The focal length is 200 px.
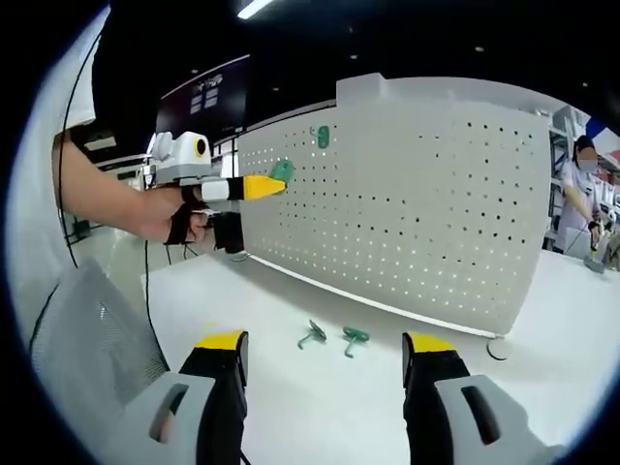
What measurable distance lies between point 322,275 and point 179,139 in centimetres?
37.6

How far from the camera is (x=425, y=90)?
6.454 ft

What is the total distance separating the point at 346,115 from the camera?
31.7cm

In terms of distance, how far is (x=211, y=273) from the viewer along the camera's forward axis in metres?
0.507

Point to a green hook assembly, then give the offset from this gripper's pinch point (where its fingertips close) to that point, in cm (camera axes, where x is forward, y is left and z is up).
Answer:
(283, 172), offset (10.5, 5.7, 13.3)

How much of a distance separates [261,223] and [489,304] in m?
0.553

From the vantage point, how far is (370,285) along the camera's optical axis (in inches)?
14.81

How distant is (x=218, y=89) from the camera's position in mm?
581

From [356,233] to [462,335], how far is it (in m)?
0.275

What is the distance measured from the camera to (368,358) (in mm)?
254

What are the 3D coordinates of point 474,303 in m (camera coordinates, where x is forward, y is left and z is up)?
(0.258, -0.252, -0.108)

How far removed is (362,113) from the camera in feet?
0.977

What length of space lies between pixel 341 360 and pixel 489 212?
30.2 centimetres

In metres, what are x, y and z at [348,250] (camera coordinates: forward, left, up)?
(0.389, -0.051, -0.023)

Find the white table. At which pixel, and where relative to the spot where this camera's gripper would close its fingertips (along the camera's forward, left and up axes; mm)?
(320, 407), offset (52, 13, -141)

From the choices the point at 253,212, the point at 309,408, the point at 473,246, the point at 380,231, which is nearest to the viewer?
the point at 309,408

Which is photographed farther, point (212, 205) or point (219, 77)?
point (219, 77)

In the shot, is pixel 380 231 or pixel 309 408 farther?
pixel 380 231

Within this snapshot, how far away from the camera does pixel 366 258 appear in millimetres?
368

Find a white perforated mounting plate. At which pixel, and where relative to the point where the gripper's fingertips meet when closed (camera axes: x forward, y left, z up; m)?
[407, 213], offset (0.175, -0.124, 0.095)
